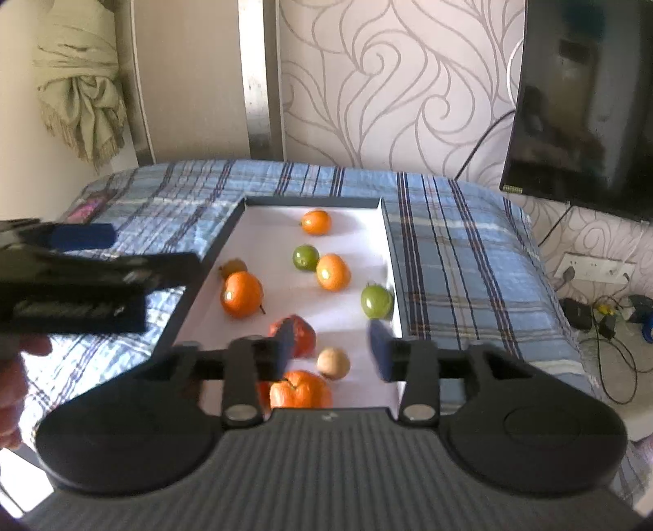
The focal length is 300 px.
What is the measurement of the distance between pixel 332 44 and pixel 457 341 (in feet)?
1.77

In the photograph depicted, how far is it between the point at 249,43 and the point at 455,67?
0.39 m

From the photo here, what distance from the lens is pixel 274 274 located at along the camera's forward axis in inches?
12.02

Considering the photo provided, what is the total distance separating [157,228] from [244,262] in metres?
0.18

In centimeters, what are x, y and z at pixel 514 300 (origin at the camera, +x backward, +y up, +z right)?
(-27.2, -5.1, 19.0)

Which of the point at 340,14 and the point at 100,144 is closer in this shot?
the point at 340,14

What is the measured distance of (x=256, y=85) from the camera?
1.636 feet

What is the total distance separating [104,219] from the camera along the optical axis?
0.42 m

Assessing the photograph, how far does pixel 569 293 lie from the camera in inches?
27.66

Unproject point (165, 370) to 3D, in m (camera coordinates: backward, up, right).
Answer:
(-0.070, -0.033, -0.046)

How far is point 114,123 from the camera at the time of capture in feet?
1.78

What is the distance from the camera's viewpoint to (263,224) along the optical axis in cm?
36.9

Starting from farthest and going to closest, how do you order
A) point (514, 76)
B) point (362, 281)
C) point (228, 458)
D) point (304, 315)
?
point (514, 76) > point (362, 281) > point (304, 315) > point (228, 458)

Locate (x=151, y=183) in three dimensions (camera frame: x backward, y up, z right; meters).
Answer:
(-0.495, 0.128, -0.342)

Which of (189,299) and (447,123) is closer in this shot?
(189,299)

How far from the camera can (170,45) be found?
0.47 m

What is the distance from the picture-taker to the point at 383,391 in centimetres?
20.0

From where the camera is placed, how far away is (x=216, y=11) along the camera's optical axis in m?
0.42

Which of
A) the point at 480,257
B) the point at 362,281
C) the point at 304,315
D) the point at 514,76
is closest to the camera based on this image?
the point at 304,315

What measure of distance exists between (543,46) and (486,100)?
0.18m

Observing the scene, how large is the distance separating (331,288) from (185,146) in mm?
552

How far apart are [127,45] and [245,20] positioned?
319mm

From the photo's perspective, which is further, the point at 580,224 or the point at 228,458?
the point at 580,224
